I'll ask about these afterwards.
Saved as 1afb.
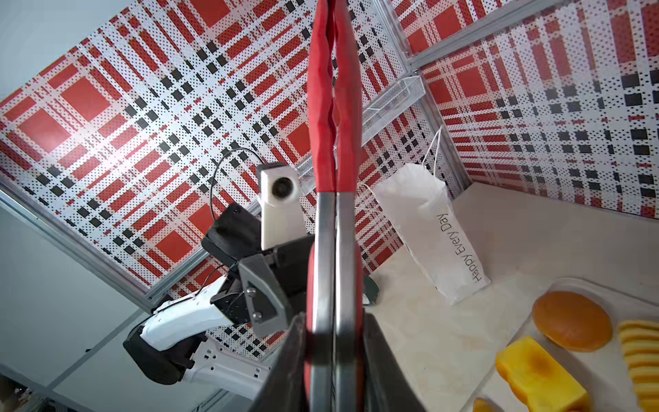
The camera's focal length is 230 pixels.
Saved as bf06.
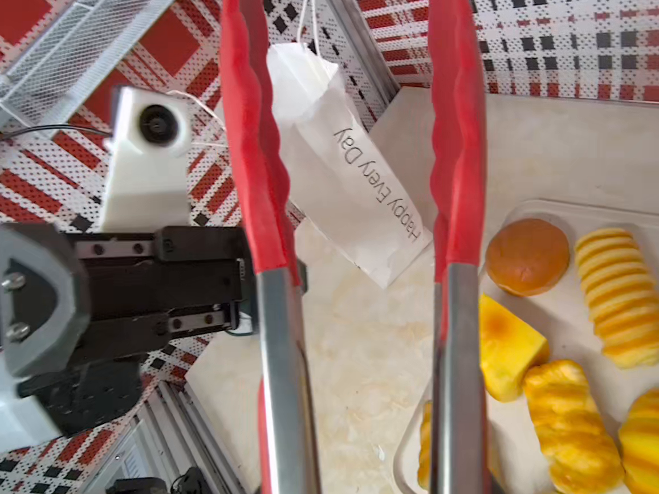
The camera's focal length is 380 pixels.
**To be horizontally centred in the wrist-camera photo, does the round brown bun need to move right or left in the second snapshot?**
left

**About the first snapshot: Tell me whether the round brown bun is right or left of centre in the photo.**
right

